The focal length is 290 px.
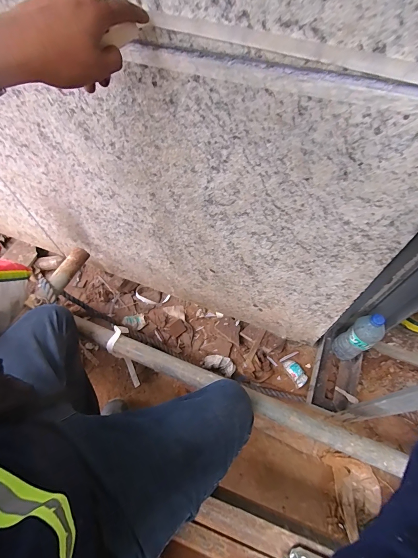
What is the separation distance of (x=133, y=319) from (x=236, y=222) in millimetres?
664

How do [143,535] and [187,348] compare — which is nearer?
[143,535]

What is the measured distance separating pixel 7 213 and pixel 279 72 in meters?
1.07

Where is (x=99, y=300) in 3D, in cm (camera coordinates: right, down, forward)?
(-44.6, 8.5, 118.4)

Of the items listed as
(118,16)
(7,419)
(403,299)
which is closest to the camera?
(118,16)

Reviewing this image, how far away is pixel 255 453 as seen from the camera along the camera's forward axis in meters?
0.91

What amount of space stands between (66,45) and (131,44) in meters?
0.16

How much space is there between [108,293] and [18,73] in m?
1.00

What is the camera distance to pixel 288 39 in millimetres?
315

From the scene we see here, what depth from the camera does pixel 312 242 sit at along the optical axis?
0.57 meters

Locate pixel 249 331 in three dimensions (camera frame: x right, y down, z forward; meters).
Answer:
(0.145, 0.190, 1.045)

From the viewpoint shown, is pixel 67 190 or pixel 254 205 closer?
pixel 254 205

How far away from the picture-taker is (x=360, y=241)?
1.693 ft

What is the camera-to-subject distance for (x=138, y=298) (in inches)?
46.51

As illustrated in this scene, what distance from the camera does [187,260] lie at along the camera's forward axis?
32.56 inches

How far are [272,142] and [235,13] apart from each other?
15.5 centimetres

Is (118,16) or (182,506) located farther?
(182,506)

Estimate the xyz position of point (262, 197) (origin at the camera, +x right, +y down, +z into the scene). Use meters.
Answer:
(0.096, -0.146, 0.522)

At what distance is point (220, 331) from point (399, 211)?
72.2 cm

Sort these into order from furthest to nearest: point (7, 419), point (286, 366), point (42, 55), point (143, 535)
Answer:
point (286, 366) → point (143, 535) → point (7, 419) → point (42, 55)

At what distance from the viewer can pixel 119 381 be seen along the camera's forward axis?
103.8 cm

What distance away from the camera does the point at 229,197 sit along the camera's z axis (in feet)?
1.81

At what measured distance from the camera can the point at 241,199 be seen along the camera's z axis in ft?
1.78
